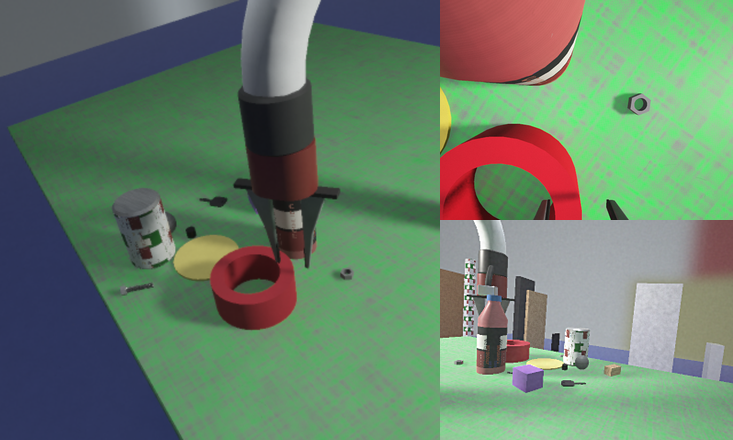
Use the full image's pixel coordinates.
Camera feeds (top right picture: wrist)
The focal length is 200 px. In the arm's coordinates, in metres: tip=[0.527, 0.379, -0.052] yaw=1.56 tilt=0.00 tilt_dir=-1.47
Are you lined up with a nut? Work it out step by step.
Nut: pixel (644, 106)
Spot straight below the gripper: (577, 193)
Offset right in the picture: about 0.060 m
Offset up in the picture: about 0.056 m
Picture right, in the arm's axes = (cos(yaw), sin(yaw)) = (cos(1.56), sin(1.56)) = (0.011, 1.000)
Picture up, in the arm's axes = (-sin(yaw), cos(yaw)) = (-1.000, 0.011)
Move = offset right * picture right + offset up * picture up = 0.060 * (0.011, 1.000) + 0.056 * (-1.000, 0.011) = (-0.055, 0.061) m
Target = tip + move = (0.527, 0.379) + (-0.055, 0.061) = (0.472, 0.440) m
Distance to move = sqrt((-0.055)^2 + 0.061^2) = 0.082 m
Lined up (within 0.02 m)? 0.082 >= 0.02, so no
